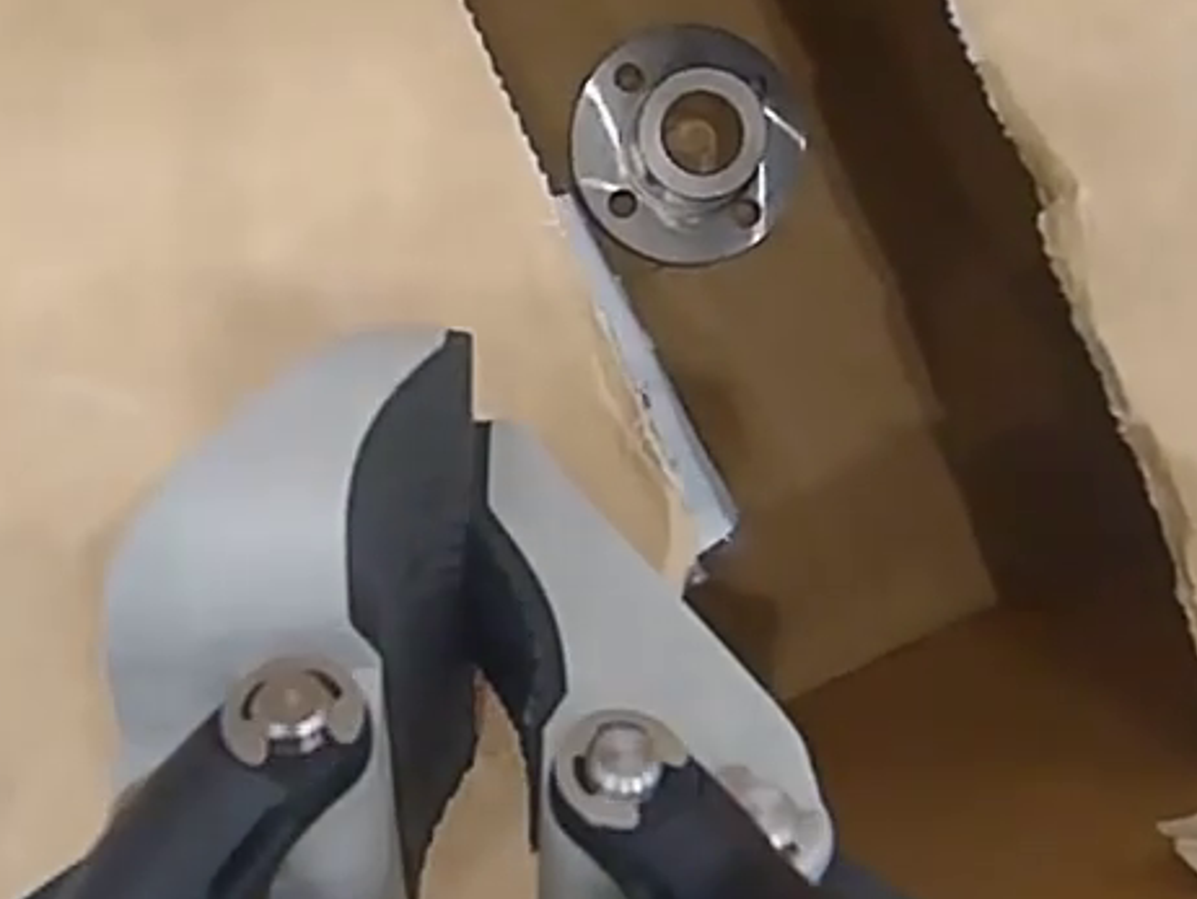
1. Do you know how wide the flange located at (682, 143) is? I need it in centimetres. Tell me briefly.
Side to side, the width of the flange located at (682, 143) is about 5.8 centimeters.
